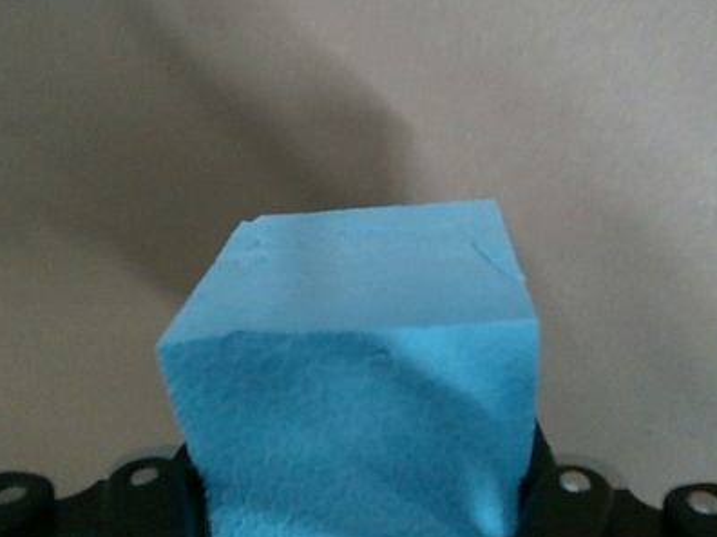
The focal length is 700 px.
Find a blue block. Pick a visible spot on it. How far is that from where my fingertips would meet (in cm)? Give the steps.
Where the fingertips would meet: pixel (378, 444), depth ≈ 16.4 cm
Blue block: pixel (350, 357), depth ≈ 11.0 cm
Forward = object depth - fingertip depth = 11.0 - 16.4 = -5.4 cm
Right of the fingertips ≈ -0.1 cm
Down from the fingertips ≈ -3.4 cm
Straight-line distance = √(forward² + right² + down²) = √((-5.4)² + (-0.1)² + (-3.4)²) = 6.4 cm
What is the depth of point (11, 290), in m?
0.209
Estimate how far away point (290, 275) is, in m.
0.132
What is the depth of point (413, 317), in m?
0.113
